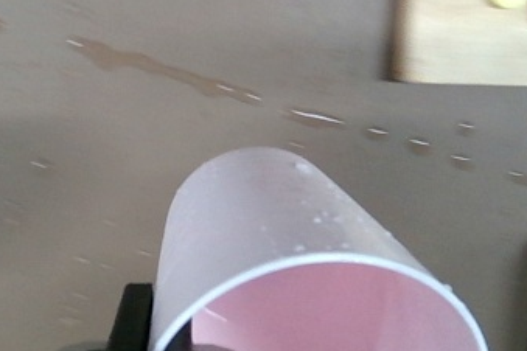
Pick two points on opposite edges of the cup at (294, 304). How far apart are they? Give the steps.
True size ≈ 6.7 cm
Edges: (153, 310), (459, 298)
Size in the image = sqrt((459 - 153)^2 + (310 - 298)^2) = 306 px
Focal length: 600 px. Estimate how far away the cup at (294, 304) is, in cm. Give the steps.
Depth = focal length * true size / size in the image = 600 * 6.7 / 306 = 13.1 cm
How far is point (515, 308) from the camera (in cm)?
40.1
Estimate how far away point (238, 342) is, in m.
0.18
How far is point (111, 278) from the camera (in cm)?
36.2
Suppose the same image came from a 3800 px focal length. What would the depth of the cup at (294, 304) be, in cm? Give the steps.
Depth = focal length * true size / size in the image = 3800 * 6.7 / 306 = 83.2 cm
